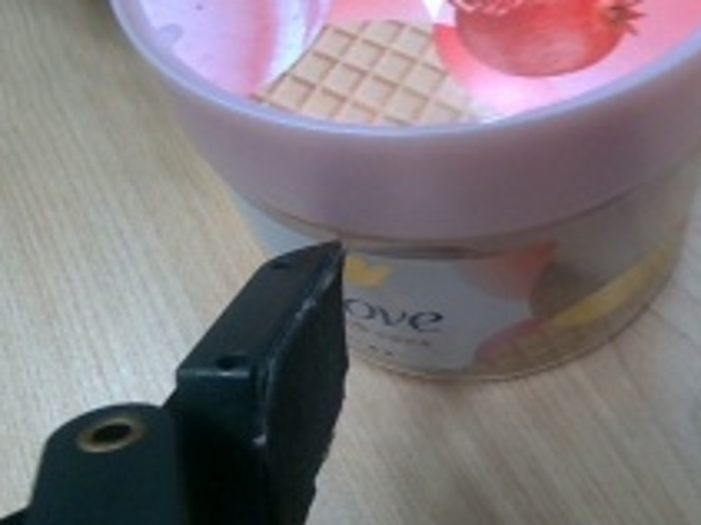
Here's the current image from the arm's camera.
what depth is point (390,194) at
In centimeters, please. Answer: 8.7 cm
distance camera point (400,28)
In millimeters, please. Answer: 89 mm
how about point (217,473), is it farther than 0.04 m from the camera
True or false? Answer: True
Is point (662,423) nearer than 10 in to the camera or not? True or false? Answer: True
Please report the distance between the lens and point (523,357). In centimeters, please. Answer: 12.6 cm
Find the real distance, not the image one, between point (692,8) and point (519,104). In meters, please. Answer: 0.026 m
